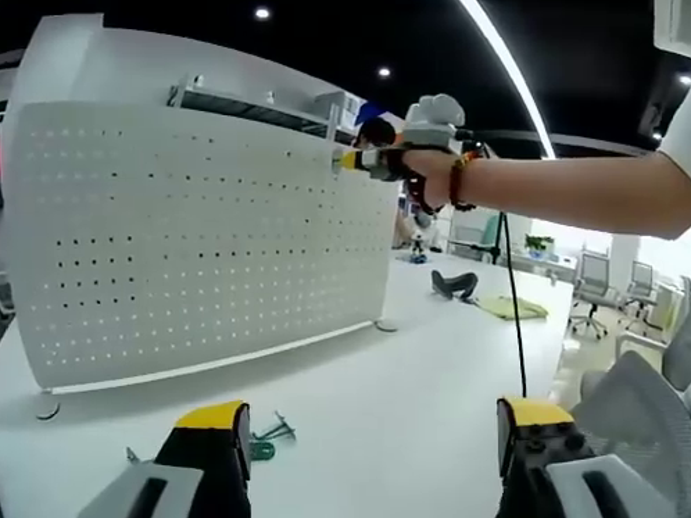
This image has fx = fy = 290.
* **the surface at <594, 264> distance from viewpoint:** 274 centimetres
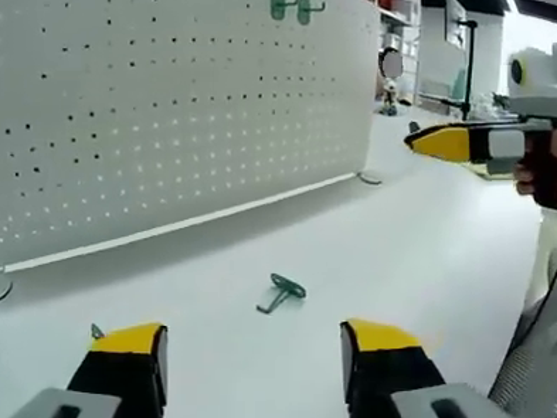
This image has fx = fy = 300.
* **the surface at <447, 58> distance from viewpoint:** 406 centimetres
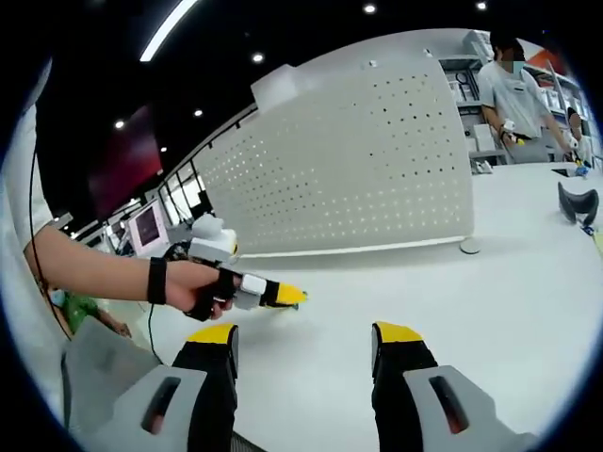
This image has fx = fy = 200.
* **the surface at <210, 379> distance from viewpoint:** 5 centimetres
